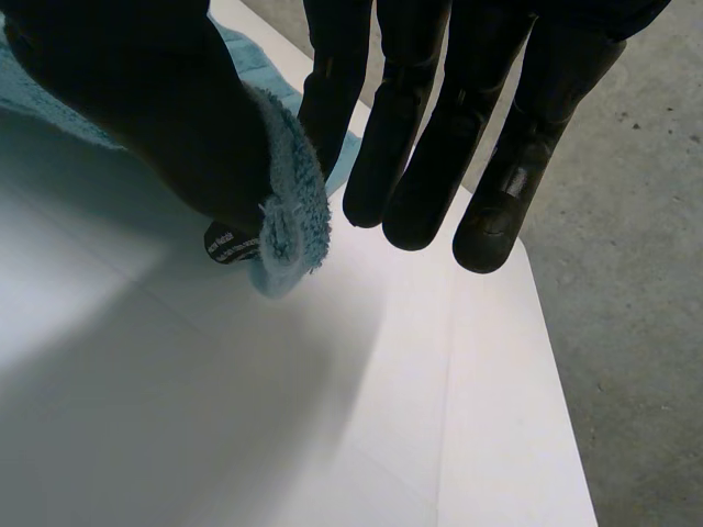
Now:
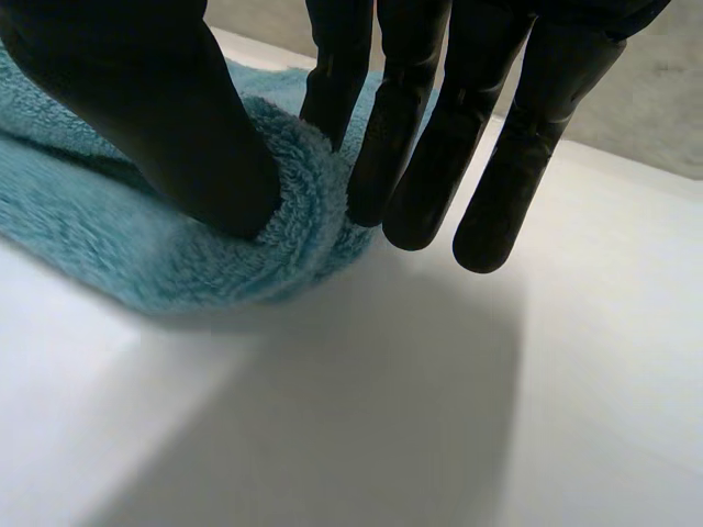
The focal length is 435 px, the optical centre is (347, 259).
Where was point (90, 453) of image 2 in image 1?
out of view
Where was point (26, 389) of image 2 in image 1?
out of view
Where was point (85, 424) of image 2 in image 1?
out of view
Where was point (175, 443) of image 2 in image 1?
out of view
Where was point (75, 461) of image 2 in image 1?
out of view
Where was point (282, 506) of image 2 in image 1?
out of view
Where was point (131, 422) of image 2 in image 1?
out of view
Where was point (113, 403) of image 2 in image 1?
out of view
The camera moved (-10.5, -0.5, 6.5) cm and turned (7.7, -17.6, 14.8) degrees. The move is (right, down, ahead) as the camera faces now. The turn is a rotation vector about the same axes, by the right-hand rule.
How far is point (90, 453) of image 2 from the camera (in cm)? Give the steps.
Match in image 1: out of view, so can't triangulate
Estimated depth ~ 21.9 cm
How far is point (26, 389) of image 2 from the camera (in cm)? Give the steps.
Match in image 1: out of view, so can't triangulate
Estimated depth ~ 23.7 cm
